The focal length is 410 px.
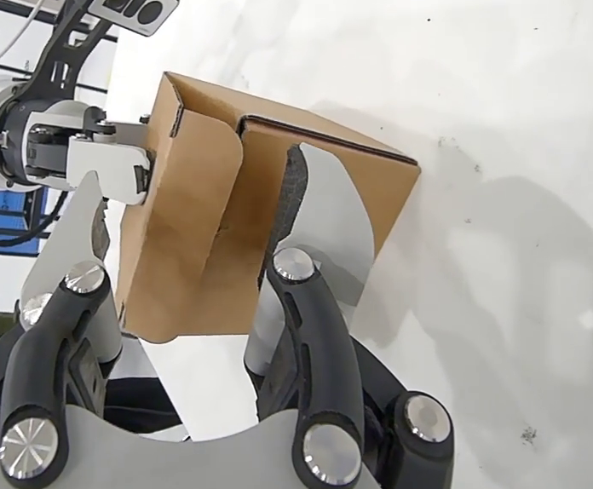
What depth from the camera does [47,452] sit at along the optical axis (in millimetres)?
55

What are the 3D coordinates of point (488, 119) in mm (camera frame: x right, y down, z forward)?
(62, -41, 146)

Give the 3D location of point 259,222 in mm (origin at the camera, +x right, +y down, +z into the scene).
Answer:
(-14, -7, 146)

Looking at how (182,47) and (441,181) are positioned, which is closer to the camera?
(441,181)

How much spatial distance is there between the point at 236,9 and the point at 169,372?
0.274m

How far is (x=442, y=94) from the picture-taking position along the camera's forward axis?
15.7 cm

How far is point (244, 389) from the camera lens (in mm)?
243

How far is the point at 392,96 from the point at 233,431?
19.6cm

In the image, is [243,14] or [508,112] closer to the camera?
[508,112]

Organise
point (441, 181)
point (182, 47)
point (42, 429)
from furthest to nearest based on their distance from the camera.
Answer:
point (182, 47) → point (441, 181) → point (42, 429)

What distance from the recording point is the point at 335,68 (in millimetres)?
199

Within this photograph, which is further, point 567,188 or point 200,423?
point 200,423

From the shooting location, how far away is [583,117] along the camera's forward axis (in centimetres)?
12.5

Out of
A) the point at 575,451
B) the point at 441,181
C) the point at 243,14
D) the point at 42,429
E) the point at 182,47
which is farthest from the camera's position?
the point at 182,47

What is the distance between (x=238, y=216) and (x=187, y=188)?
2.2 centimetres

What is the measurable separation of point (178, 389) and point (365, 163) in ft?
0.750

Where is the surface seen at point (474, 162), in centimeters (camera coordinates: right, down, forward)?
(5.8, -2.8, 14.9)

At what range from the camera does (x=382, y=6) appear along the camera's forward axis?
17.8 cm

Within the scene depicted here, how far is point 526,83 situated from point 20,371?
0.507 ft

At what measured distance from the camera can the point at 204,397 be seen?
10.85 inches

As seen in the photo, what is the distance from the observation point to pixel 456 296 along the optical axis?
0.154 metres

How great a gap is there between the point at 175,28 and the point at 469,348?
362 mm

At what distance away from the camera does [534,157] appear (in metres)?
0.135
